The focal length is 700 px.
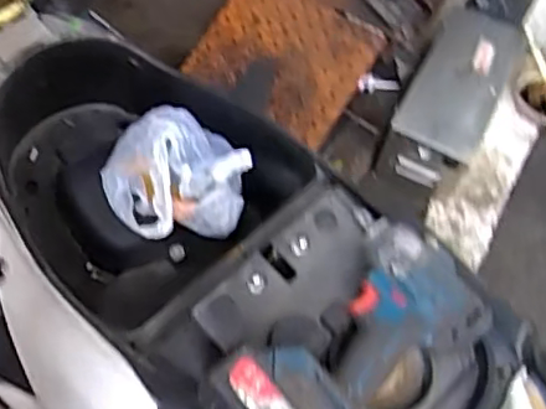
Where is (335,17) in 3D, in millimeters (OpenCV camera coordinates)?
(140, -416, 1558)

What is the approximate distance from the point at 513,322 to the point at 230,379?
0.974 ft

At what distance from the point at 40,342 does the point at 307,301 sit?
318mm

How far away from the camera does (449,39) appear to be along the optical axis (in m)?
1.642

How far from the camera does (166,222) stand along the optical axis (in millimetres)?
823

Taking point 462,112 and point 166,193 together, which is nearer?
point 166,193

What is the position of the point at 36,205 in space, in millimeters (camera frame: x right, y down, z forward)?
(-300, 1, 895)

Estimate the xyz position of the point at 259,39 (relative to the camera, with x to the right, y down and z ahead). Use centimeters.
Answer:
(-2.9, -37.2, 157.5)

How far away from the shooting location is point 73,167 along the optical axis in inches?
34.22

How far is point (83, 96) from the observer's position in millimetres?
954

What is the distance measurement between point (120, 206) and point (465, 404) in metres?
0.450

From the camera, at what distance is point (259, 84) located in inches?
60.99

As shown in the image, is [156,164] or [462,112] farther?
[462,112]

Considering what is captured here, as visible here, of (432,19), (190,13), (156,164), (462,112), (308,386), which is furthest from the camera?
(190,13)

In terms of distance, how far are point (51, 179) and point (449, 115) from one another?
33.00 inches

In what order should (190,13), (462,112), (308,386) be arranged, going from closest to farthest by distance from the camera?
(308,386) < (462,112) < (190,13)

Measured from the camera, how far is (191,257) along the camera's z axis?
0.879m

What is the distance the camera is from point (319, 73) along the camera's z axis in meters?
1.541

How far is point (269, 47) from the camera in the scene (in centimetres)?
156.9

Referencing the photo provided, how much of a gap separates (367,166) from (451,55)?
0.341 meters

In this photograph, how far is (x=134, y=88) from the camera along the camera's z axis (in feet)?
3.108

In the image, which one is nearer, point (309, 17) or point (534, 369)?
point (534, 369)

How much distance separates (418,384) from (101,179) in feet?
1.449
